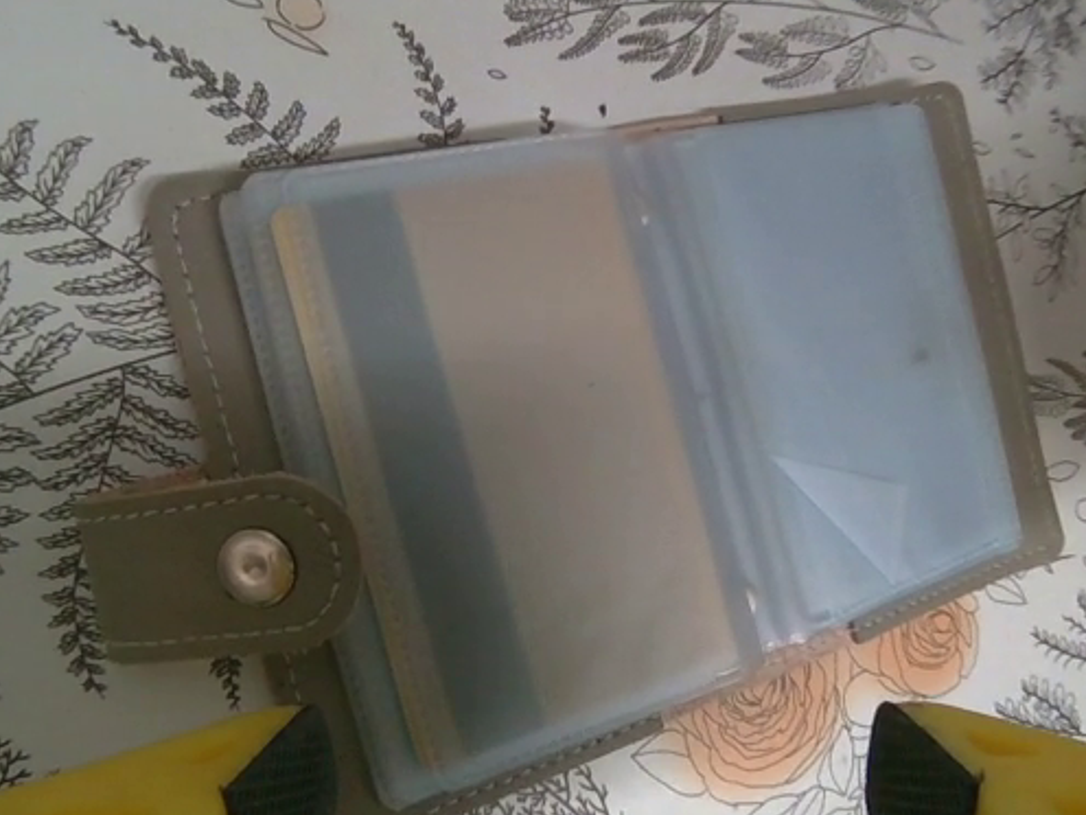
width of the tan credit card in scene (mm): 55
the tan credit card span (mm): 87
